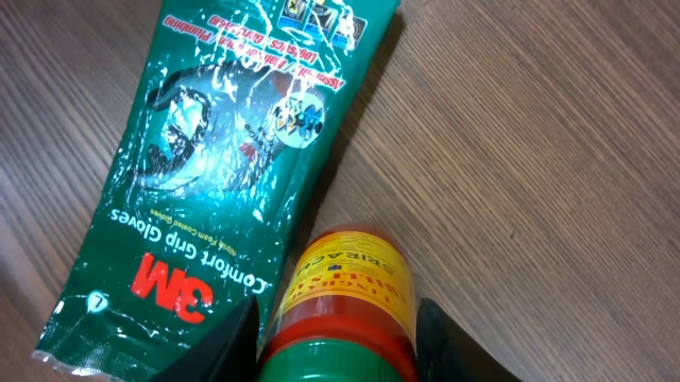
Operator: How far away does point (337, 52) sit from the point where this was shot (cm)? Answer in JSON.
Robot: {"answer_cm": 19.3}
Operator: Which is nearer in depth, point (346, 272) or point (182, 170)? Answer in JSON.
Robot: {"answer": "point (346, 272)"}
Operator: How far does point (449, 326) lie from the point of view of this shot (cm)? Answer in JSON.
Robot: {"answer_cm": 7.6}
